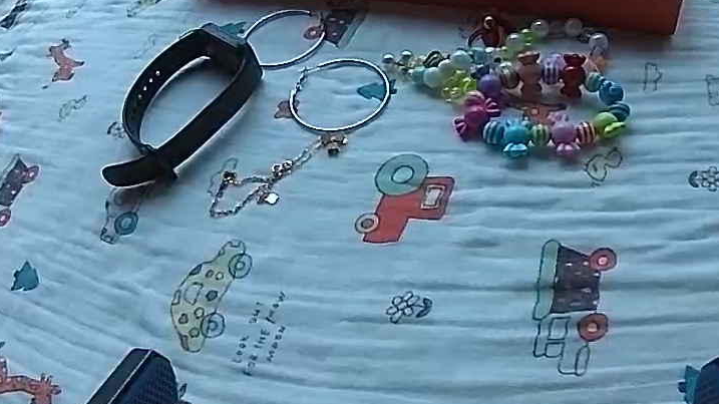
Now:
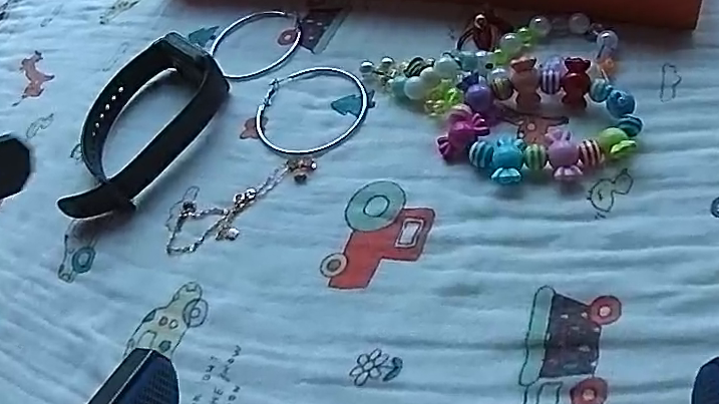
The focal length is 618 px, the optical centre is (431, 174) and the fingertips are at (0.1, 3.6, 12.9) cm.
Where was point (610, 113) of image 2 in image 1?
[602, 101]
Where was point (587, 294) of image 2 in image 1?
[587, 246]
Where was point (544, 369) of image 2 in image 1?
[553, 306]
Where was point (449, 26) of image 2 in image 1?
[459, 27]
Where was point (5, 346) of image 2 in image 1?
[46, 302]
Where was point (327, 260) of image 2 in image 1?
[360, 219]
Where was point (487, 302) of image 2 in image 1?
[502, 252]
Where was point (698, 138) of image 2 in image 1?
[676, 124]
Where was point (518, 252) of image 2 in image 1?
[527, 212]
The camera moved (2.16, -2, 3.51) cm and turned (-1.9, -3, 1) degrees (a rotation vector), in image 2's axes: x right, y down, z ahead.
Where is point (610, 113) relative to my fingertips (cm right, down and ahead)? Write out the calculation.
In image 1: (602, 101)
Lens distortion: small
Without the rotation = (602, 101) rotated by (1.9, 3, -1) degrees = (637, 75)
Shift in y = 75 - 113 = -38 px
Pixels from centre = 75 - 174 = -99 px
Depth = (focal length * move down - pixels from centre * move ahead) / shift = (618 * (-2) - (-99) * 3.51) / (-38) = (-1236 - (-347.49)) / (-38) = -888.51 / (-38) = 23.4 cm
Right of the camera ~ 7.1 cm
Down from the camera ~ -2.4 cm
Offset = (right, down, depth) - fingertips = (7.1, -2.4, 23.4) - (0.1, 3.6, 12.9) = (7.0, -6.0, 10.5) cm
Between the fingers? no
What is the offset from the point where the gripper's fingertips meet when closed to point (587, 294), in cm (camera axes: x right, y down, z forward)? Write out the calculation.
In image 1: (587, 246)
Lens distortion: small
Without the rotation = (587, 246) rotated by (1.9, 3, -1) degrees = (622, 223)
Shift in y = 223 - 294 = -71 px
Pixels from centre = 223 - 174 = 49 px
Depth = (focal length * move down - pixels from centre * move ahead) / shift = (618 * (-2) - 49 * 3.51) / (-71) = (-1236 - 171.99) / (-71) = -1407.99 / (-71) = 19.8 cm
Right of the camera ~ 5.2 cm
Down from the camera ~ 4.0 cm
Offset = (right, down, depth) - fingertips = (5.2, 4.0, 19.8) - (0.1, 3.6, 12.9) = (5.1, 0.4, 6.9) cm
Between the fingers? no
